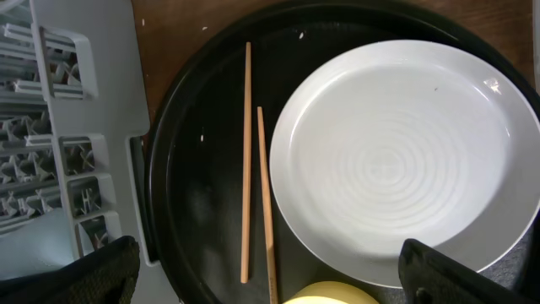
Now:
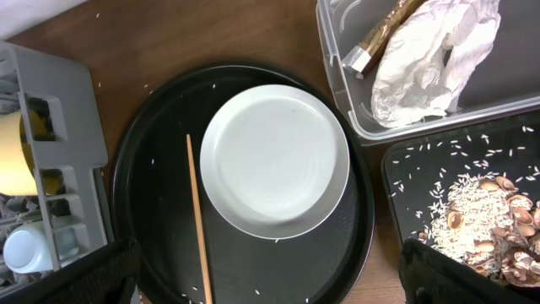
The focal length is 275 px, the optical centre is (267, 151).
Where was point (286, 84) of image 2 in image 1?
[434, 40]
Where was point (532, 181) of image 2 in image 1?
out of view
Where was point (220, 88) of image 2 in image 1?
[312, 39]
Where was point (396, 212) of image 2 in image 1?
out of view
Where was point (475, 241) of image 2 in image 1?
out of view
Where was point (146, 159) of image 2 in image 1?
[194, 134]
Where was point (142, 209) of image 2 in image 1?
[187, 196]
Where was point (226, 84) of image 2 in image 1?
[322, 35]
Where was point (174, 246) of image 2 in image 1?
[223, 249]
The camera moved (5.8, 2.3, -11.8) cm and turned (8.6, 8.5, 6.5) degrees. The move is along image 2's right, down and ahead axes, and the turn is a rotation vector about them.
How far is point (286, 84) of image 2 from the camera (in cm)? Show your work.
In image 1: (434, 40)
Lens distortion: small
With the camera's turn undone = (434, 40) rotated by (-8.6, -8.5, -6.5) degrees = (367, 78)
Disparity in x = 367 − 286 = 81 px
Pixels from centre = 367 − 267 = 100 px
Depth = (focal length × move right − pixels from centre × move ahead) / disparity = (275 × 5.8 − 100 × (-11.8)) / 81 = (1595 − (-1180)) / 81 = 2775 / 81 = 34.3 cm
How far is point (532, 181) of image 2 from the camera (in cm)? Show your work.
In image 1: out of view, so can't triangulate
Estimated depth ≈ 28.1 cm
